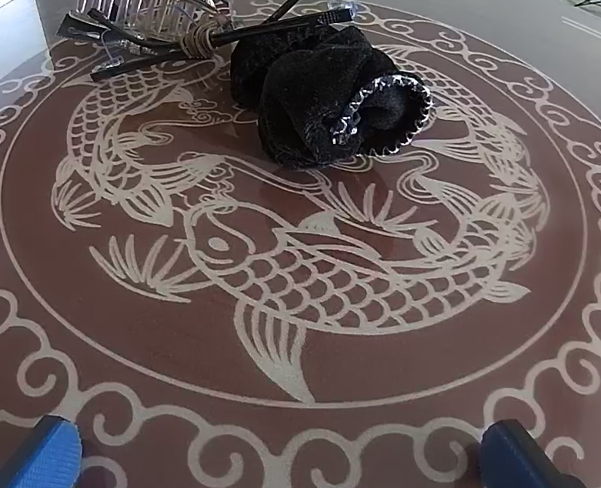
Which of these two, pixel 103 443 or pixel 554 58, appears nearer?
pixel 103 443

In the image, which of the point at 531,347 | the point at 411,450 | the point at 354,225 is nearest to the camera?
the point at 411,450

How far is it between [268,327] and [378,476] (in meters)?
0.051

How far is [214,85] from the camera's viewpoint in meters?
0.218

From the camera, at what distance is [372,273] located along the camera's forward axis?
5.79 inches

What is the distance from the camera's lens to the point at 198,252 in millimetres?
150

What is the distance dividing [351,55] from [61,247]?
11.5 centimetres

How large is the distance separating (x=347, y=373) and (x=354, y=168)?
3.33 inches

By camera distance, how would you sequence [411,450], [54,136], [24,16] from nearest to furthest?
[411,450]
[54,136]
[24,16]

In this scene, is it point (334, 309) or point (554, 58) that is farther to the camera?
point (554, 58)

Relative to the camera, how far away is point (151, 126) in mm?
195

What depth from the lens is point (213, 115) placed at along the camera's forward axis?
20.1 centimetres

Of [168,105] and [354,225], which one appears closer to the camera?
[354,225]

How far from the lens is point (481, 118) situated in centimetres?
21.1

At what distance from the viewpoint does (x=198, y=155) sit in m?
0.182

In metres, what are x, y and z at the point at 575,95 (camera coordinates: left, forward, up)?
(-0.166, 0.243, 0.093)

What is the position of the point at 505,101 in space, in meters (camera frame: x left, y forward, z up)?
(-0.108, 0.225, 0.076)

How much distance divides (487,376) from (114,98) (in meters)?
0.201

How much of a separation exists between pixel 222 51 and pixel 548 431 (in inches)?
9.12

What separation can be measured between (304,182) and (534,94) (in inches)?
6.21

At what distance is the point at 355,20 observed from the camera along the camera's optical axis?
0.921ft

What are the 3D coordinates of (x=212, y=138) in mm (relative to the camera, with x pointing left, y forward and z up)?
(36, 189, 43)

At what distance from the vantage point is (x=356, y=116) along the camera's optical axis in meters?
0.148
